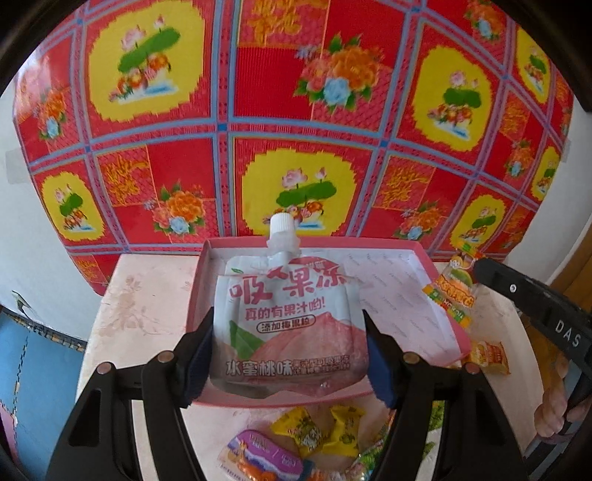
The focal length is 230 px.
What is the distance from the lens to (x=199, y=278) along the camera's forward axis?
213mm

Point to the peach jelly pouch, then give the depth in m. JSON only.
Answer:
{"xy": [285, 326], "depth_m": 0.094}

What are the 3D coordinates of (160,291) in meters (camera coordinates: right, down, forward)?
(-0.139, 0.043, 0.219)

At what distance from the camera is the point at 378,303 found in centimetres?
23.8

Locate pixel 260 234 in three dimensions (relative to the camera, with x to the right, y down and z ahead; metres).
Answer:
(-0.029, -0.020, 0.253)

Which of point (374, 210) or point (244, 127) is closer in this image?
point (244, 127)

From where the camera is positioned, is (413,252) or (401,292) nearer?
(401,292)

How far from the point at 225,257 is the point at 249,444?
0.646ft

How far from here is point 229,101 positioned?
5.80 inches

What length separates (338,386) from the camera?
0.278 feet

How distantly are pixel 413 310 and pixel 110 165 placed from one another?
1.210 ft

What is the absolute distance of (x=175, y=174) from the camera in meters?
0.186

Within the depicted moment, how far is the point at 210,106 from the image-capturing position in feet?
0.484

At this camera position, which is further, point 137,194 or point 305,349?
point 137,194

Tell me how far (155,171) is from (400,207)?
265 millimetres

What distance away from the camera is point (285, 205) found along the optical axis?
0.228 meters

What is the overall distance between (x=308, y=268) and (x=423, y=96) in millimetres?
191

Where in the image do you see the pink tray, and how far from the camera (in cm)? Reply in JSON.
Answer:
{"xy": [414, 292], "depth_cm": 25.2}

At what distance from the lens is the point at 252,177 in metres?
0.201
